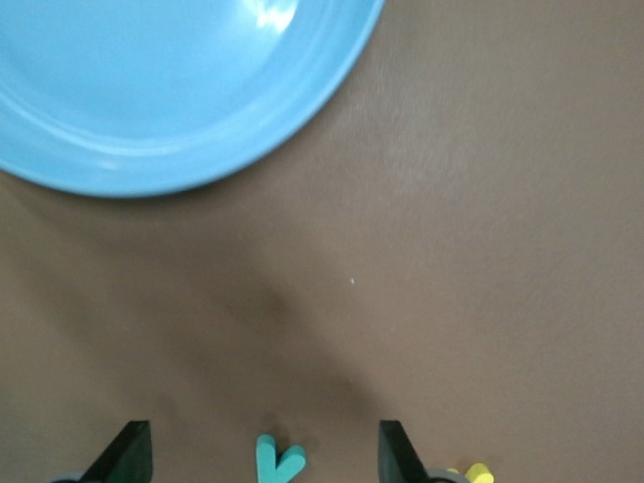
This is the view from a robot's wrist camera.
- Tell me how the hand must move, in its own frame, to be at the blue plate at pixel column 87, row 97.
- 7.0 centimeters left, 13.0 centimeters up and 1.5 centimeters forward
